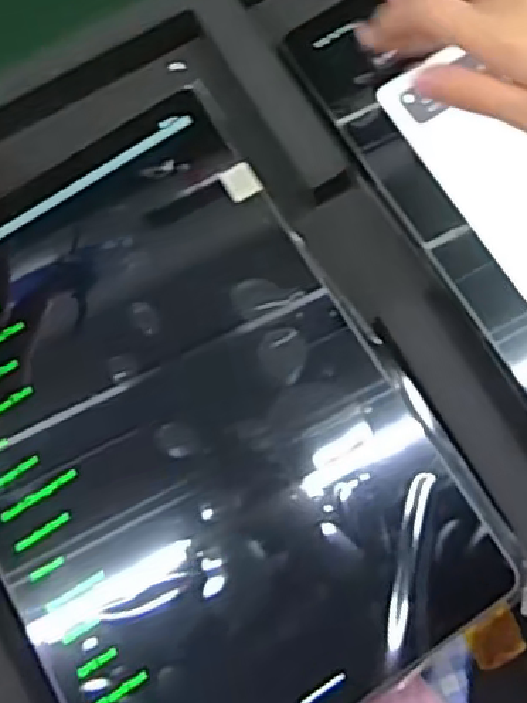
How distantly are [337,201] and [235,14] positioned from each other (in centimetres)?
9.6

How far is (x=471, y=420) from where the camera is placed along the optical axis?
34.6 cm

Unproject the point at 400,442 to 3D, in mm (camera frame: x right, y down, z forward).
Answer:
(55, 35, 345)

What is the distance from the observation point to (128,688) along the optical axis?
0.346 m

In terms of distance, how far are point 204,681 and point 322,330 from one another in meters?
0.138

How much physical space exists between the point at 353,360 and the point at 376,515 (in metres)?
0.061

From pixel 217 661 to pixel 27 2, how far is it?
0.378 metres

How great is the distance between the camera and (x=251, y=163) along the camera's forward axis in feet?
1.226

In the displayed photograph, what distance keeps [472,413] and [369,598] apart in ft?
0.265

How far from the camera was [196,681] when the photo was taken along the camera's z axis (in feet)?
1.128

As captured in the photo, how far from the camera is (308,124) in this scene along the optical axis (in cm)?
36.9

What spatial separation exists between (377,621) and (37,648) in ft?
0.420

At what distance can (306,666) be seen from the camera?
1.111ft

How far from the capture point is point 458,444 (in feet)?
1.133

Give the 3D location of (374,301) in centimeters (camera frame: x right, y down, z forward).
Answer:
(4.7, -2.2, 35.9)

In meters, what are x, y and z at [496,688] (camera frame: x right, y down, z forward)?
(0.110, 0.155, 0.416)

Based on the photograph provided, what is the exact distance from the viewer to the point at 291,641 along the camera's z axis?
1.116 feet

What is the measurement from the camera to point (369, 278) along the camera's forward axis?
36.1cm
